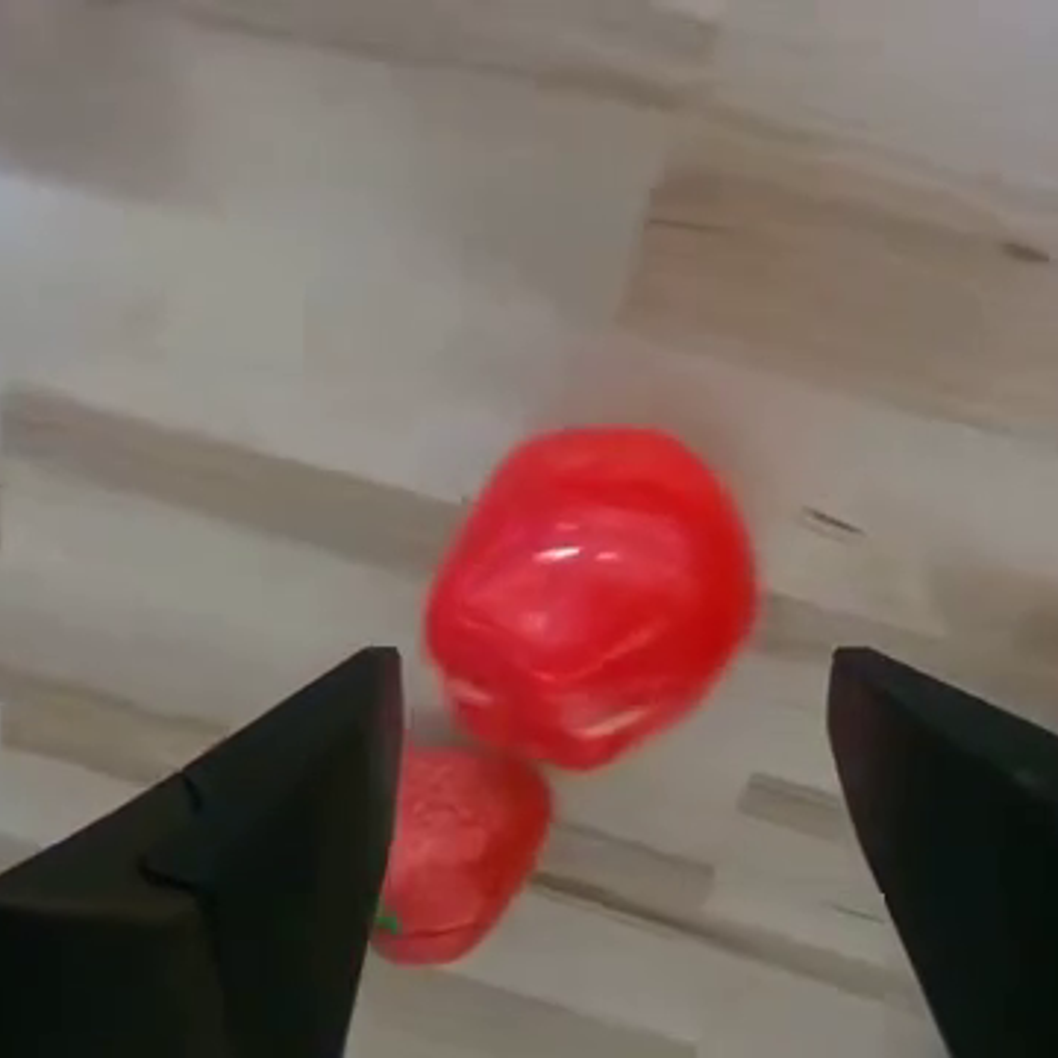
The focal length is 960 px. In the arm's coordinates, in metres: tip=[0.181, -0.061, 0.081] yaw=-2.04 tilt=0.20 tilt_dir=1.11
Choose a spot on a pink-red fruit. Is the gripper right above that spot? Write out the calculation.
Pink-red fruit: at (592, 598)
Where the gripper would land: (676, 536)
Offset right in the picture ≈ -0.012 m
Offset up in the picture ≈ -0.009 m
Picture right, in the arm's axes = (cos(yaw), sin(yaw)) = (cos(-2.04), sin(-2.04)) = (-0.452, -0.892)
Picture up, in the arm's axes = (-sin(yaw), cos(yaw)) = (0.892, -0.452)
Move = offset right × picture right + offset up × picture up = -0.012 × (-0.452, -0.892) + (-0.009) × (0.892, -0.452) = (-0.003, 0.015) m
New position = tip + move = (0.181, -0.061) + (-0.003, 0.015) = (0.178, -0.046) m
Distance to move = √((-0.003)² + 0.015²) = 0.015 m
Lined up (within 0.02 m)? 0.015 < 0.02, so yes
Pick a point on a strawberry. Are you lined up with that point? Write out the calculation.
Strawberry: at (454, 853)
Where the gripper would land: (676, 536)
Offset right in the picture ≈ -0.042 m
Offset up in the picture ≈ -0.074 m
Picture right, in the arm's axes = (cos(yaw), sin(yaw)) = (cos(-2.04), sin(-2.04)) = (-0.452, -0.892)
Picture up, in the arm's axes = (-sin(yaw), cos(yaw)) = (0.892, -0.452)
Move = offset right × picture right + offset up × picture up = -0.042 × (-0.452, -0.892) + (-0.074) × (0.892, -0.452) = (-0.047, 0.071) m
New position = tip + move = (0.181, -0.061) + (-0.047, 0.071) = (0.134, 0.010) m
Distance to move = √((-0.047)² + 0.071²) = 0.085 m
Lined up (within 0.02 m)? 0.085 ≥ 0.02, so no
